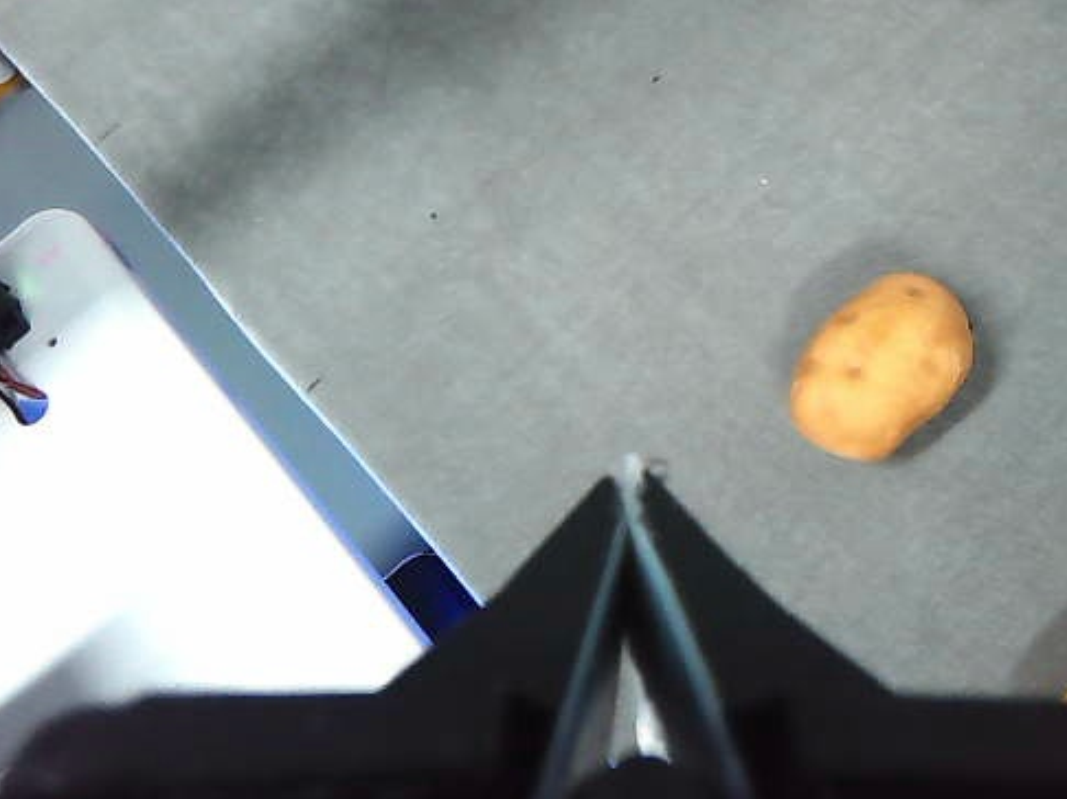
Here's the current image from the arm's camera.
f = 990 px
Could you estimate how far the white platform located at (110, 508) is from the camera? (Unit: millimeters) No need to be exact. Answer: The camera sees the white platform located at (110, 508) at a depth of 505 millimetres.
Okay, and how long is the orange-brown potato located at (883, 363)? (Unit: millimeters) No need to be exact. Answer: The object referred to as the orange-brown potato located at (883, 363) is roughly 91 millimetres long.
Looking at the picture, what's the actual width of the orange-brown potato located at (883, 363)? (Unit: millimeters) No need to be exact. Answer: From the image, the width of the orange-brown potato located at (883, 363) is estimated at 62 millimetres.
